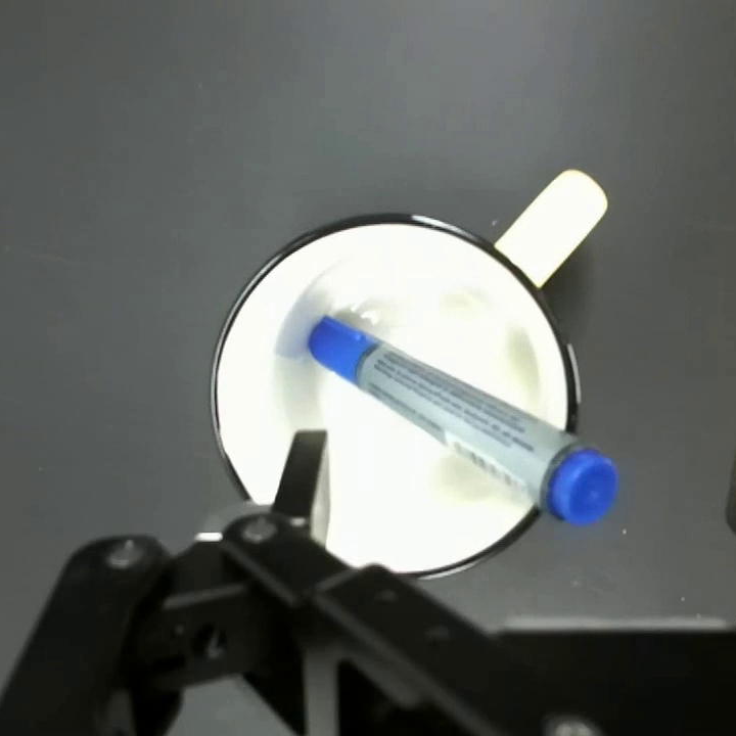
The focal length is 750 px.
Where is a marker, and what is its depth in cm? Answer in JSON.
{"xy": [515, 446], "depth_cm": 17.5}
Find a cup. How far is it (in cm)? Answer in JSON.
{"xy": [393, 272], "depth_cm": 19.4}
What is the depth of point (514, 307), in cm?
18.4
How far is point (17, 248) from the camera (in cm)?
29.2
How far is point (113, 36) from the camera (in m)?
0.276
